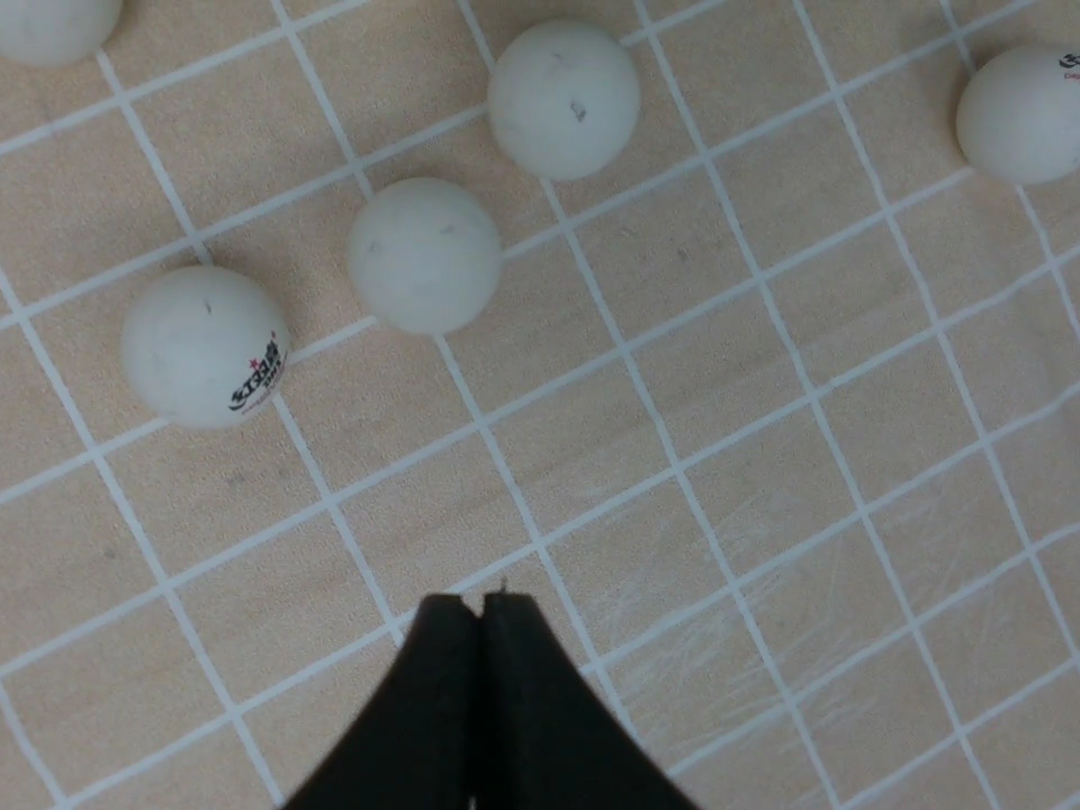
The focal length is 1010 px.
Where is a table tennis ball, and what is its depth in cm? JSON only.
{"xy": [1032, 116], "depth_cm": 28.5}
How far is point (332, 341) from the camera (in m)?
0.278
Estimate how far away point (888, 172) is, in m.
0.313
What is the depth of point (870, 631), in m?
0.314
